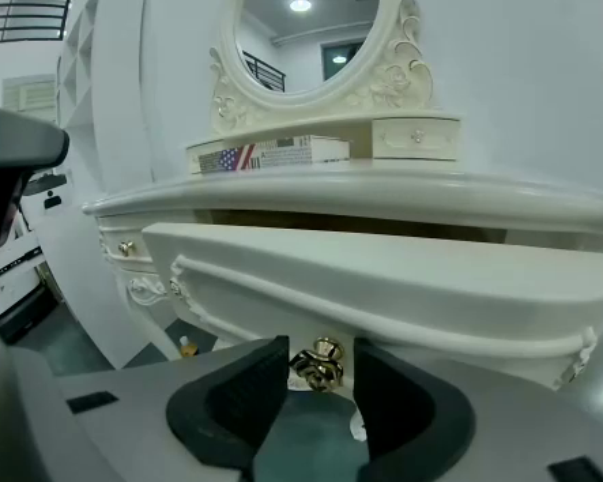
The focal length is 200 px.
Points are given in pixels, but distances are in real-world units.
The straight-line distance between the spot at pixel x=188, y=203 and the spot at pixel x=158, y=334 is 652 mm.
When the spot at pixel x=364, y=308 and the spot at pixel x=158, y=334 are compared by distance to the camera, the closer is the spot at pixel x=364, y=308.
Looking through the camera, the spot at pixel x=151, y=353 is about 609 mm away.
In camera coordinates, the spot at pixel x=134, y=185 has a depth of 818 mm.
In this photo, of the spot at pixel x=188, y=203 and the spot at pixel x=270, y=105, the more distant one is the spot at pixel x=270, y=105.
